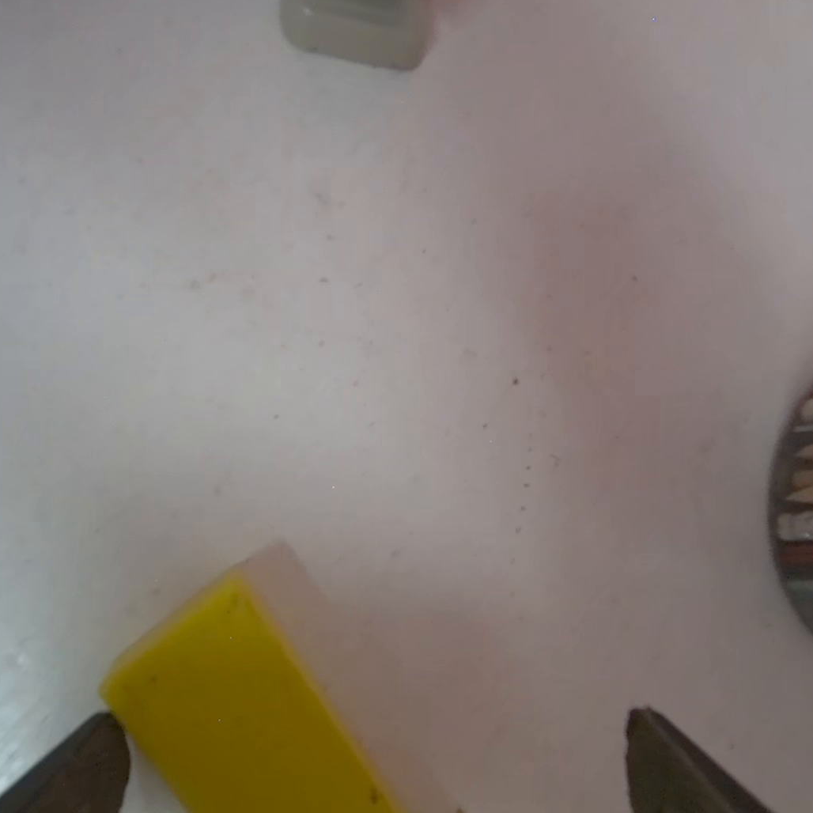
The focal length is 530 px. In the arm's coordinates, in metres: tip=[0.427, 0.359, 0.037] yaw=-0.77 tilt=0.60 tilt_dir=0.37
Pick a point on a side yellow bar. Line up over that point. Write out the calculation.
Side yellow bar: pixel (209, 691)
Spot straight below the gripper: (363, 691)
Offset right in the picture ≈ -0.032 m
Offset up in the picture ≈ 0.010 m
Picture right, in the arm's axes = (cos(yaw), sin(yaw)) = (cos(-0.77), sin(-0.77)) = (0.718, -0.696)
Picture up, in the arm's axes = (-sin(yaw), cos(yaw)) = (0.696, 0.718)
Move = offset right * picture right + offset up * picture up = -0.032 * (0.718, -0.696) + 0.010 * (0.696, 0.718) = (-0.016, 0.029) m
Goal = tip + move = (0.427, 0.359) + (-0.016, 0.029) = (0.411, 0.388) m
Length of the move = sqrt((-0.016)^2 + 0.029^2) = 0.033 m
Lined up before the move (within 0.02 m)? 0.033 >= 0.02, so no
